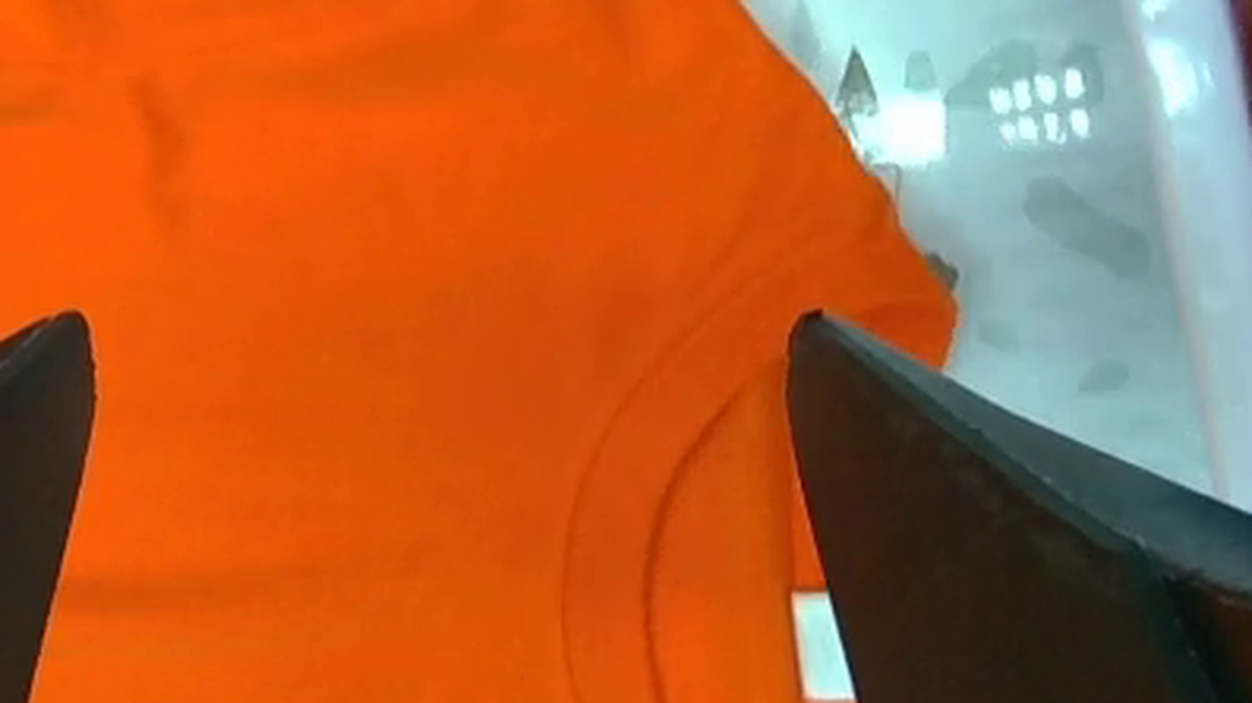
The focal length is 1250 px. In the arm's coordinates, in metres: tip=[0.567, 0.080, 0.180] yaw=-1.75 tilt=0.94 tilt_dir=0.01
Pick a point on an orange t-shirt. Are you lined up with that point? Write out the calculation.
Orange t-shirt: pixel (313, 67)
Spot straight below the gripper: (606, 292)
Error right in the picture ≈ -0.076 m
Error up in the picture ≈ 0.058 m
Picture right, in the arm's axes = (cos(yaw), sin(yaw)) = (cos(-1.75), sin(-1.75)) = (-0.178, -0.984)
Picture up, in the arm's axes = (-sin(yaw), cos(yaw)) = (0.984, -0.178)
Move = error right × picture right + error up × picture up = -0.076 × (-0.178, -0.984) + 0.058 × (0.984, -0.178) = (0.071, 0.064) m
Goal = tip + move = (0.567, 0.080) + (0.071, 0.064) = (0.638, 0.144) m
Distance to move = √(0.071² + 0.064²) = 0.096 m
Lined up (within 0.02 m)? 0.096 ≥ 0.02, so no
